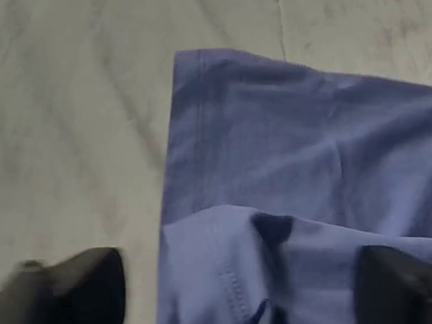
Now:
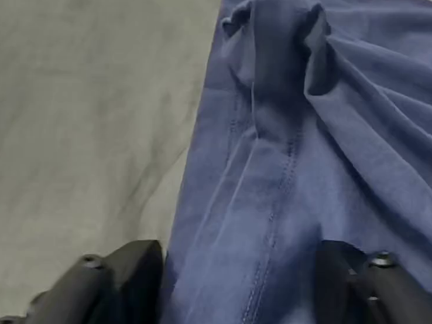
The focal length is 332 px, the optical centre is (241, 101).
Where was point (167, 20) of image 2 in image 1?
[105, 194]
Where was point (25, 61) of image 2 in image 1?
out of view
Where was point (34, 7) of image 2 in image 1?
out of view
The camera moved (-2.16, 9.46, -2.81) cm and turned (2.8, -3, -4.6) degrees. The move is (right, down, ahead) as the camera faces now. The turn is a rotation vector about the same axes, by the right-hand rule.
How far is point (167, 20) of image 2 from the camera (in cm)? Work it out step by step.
In image 1: (105, 194)
Lens distortion: too large to triangulate
Depth ≈ 18.3 cm
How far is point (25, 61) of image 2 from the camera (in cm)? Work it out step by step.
In image 1: out of view, so can't triangulate
Depth ≈ 14.8 cm
